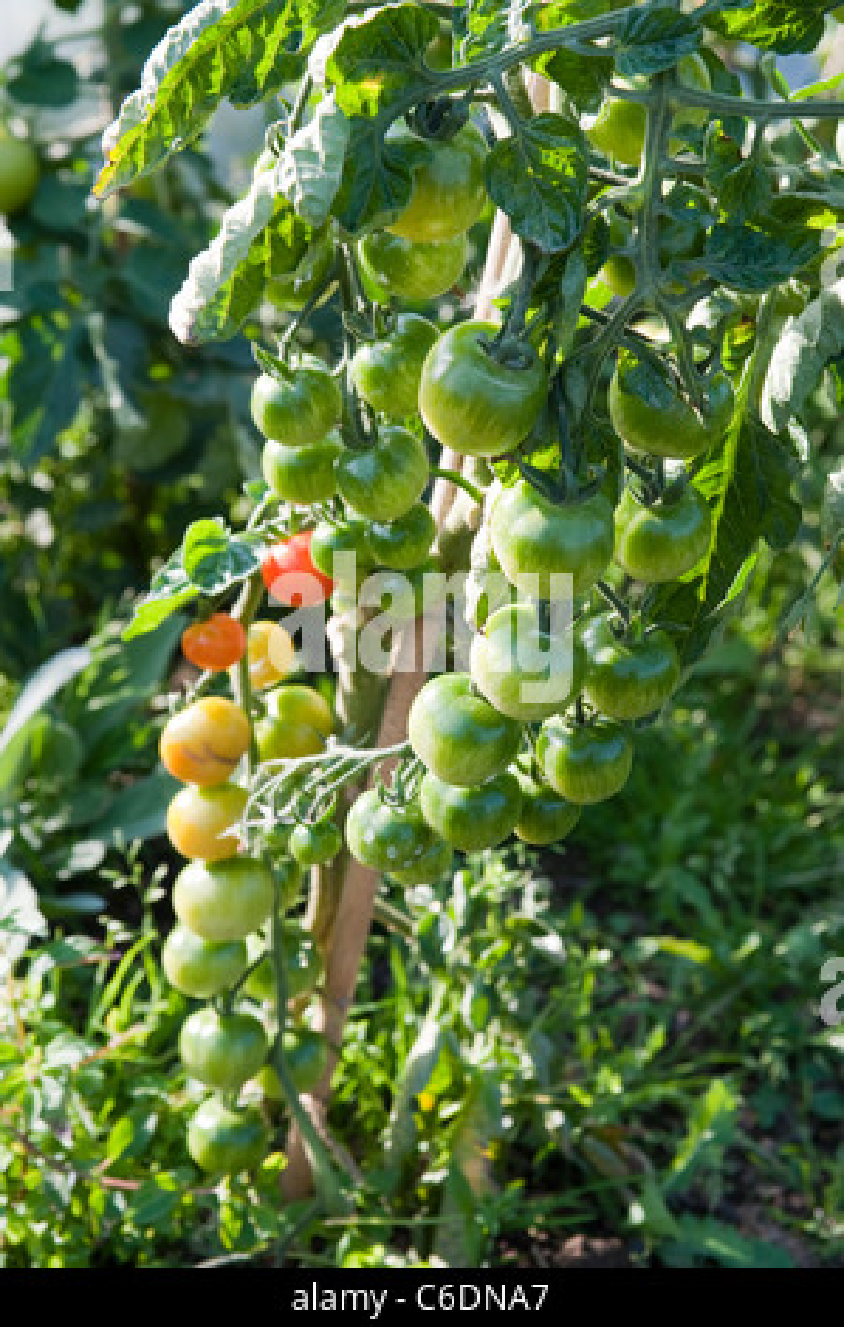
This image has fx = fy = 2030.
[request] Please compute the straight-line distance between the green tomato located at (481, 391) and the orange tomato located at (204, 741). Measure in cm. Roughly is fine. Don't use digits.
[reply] Twenty-six centimetres.
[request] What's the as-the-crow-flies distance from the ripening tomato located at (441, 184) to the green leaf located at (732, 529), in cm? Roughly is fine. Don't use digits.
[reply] Sixteen centimetres.
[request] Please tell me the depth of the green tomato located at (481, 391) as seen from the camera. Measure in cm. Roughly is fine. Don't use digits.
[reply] Fifty-five centimetres.
